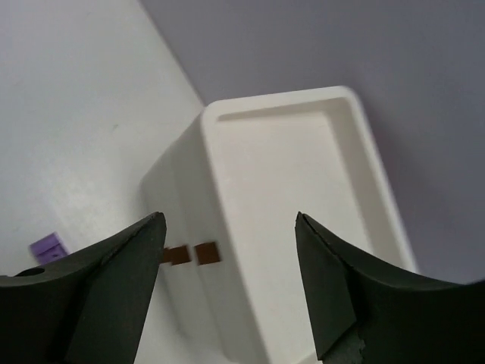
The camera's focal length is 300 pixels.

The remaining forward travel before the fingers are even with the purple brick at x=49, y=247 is 9cm.
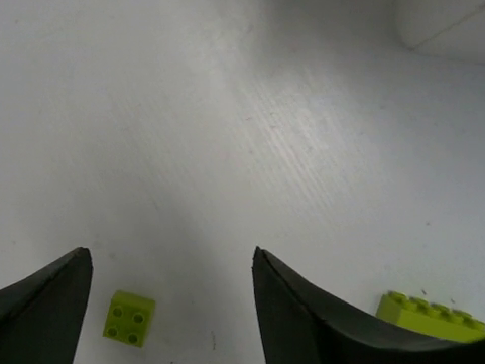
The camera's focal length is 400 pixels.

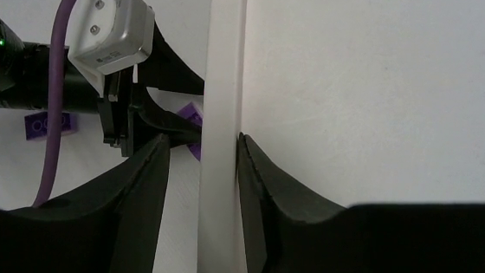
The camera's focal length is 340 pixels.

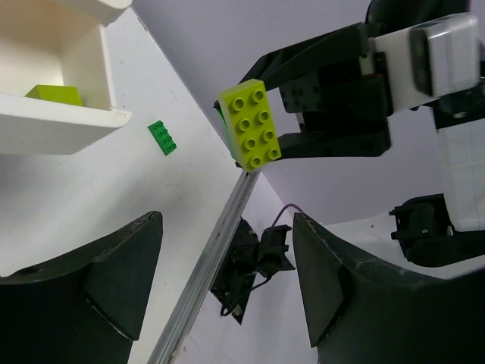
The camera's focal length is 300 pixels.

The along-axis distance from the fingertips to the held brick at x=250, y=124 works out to 9cm.
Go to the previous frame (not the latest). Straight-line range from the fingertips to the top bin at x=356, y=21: 8cm.
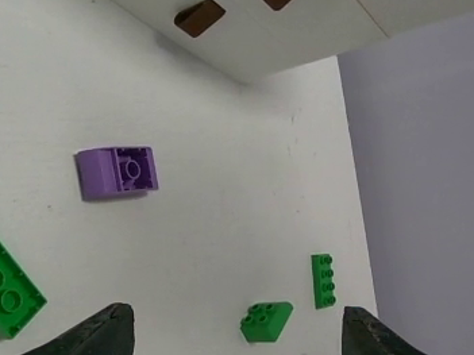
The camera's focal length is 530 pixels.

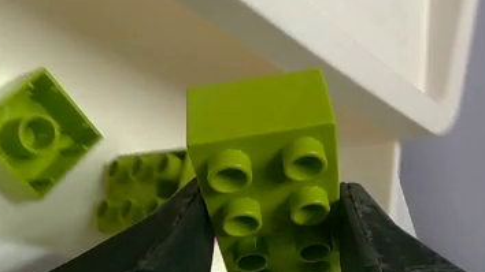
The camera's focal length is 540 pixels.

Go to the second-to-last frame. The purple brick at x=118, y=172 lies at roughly 36cm from the camera.
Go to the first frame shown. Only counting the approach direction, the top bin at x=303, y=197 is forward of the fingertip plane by 11cm.
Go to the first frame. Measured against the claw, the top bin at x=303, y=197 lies right.
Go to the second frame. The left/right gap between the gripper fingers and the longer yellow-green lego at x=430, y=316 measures 17cm right.
